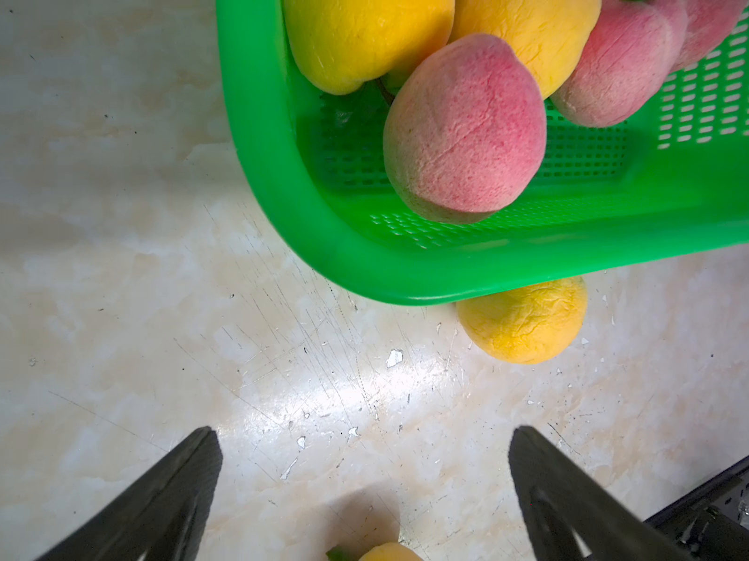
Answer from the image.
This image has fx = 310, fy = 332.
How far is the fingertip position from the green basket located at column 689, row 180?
Measured at the fingertips, my distance to the green basket located at column 689, row 180 is 0.331 metres.

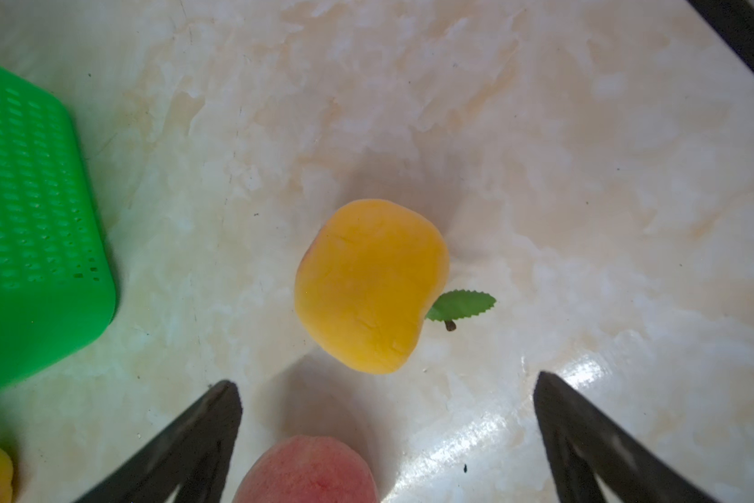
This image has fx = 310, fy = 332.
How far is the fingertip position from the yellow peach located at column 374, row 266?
Measured at the fingertips, my distance to the yellow peach located at column 374, row 266 is 0.047 metres.

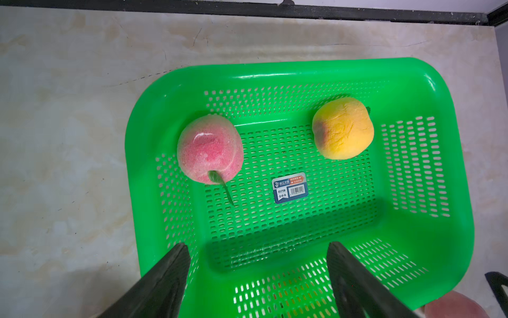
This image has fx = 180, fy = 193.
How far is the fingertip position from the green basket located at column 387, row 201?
Measured at the fingertips, my distance to the green basket located at column 387, row 201 is 0.301 metres.

